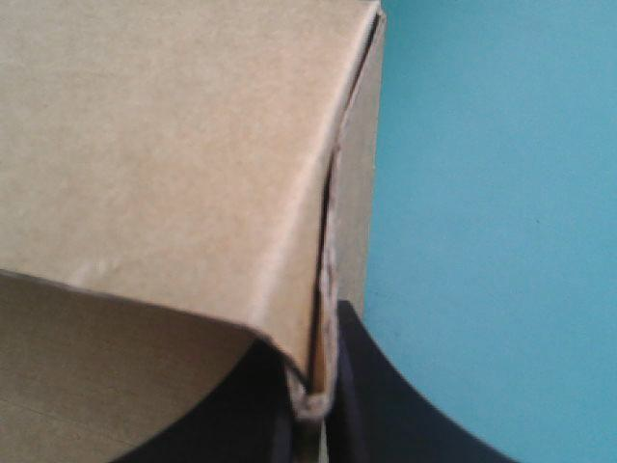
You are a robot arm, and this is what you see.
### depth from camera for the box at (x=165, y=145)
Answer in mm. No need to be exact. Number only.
89

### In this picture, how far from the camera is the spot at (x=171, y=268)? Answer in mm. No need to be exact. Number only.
73

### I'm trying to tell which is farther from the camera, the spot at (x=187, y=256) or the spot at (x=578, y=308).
spot at (x=578, y=308)

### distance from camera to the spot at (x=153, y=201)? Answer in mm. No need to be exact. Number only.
81

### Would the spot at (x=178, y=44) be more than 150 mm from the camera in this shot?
No

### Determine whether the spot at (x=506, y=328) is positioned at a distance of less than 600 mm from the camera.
Yes

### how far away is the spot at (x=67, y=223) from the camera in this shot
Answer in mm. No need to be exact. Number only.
78

